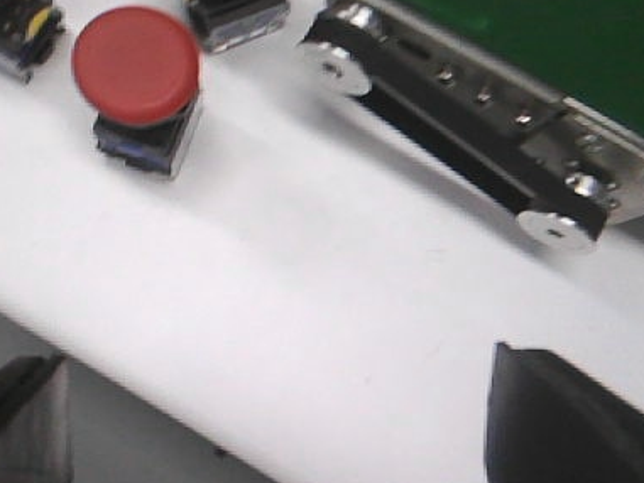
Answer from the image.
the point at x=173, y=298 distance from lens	307 millimetres
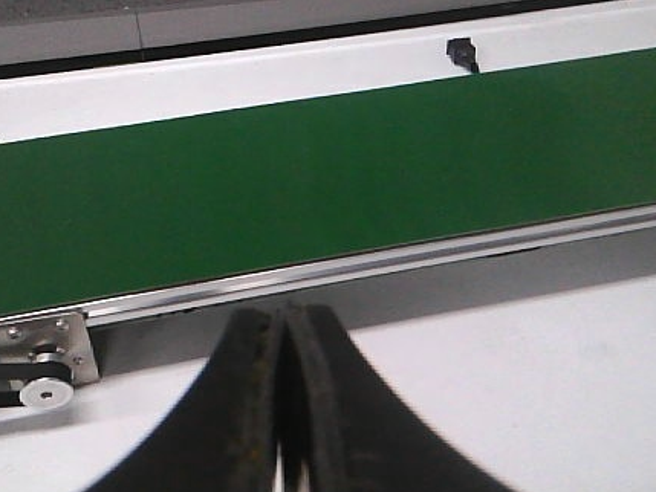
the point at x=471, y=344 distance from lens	476 millimetres
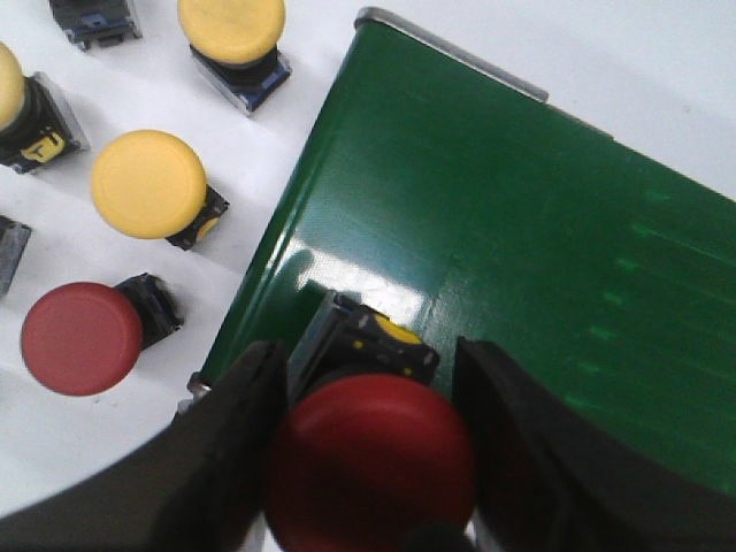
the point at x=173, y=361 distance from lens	267 millimetres
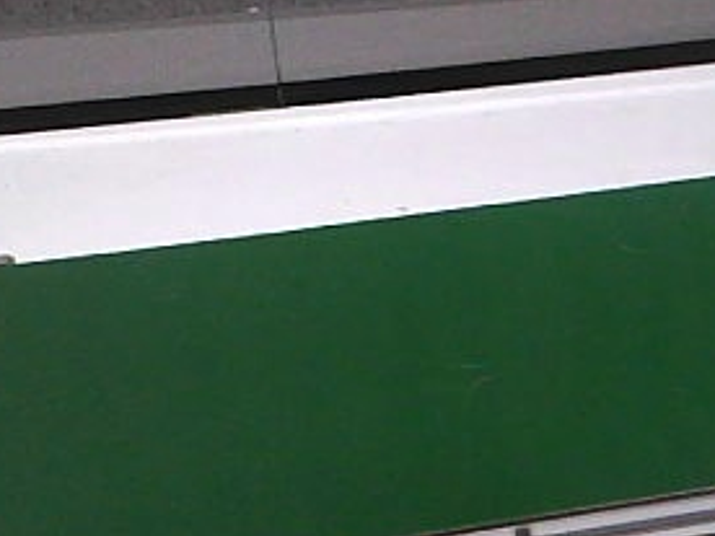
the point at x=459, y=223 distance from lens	476 millimetres
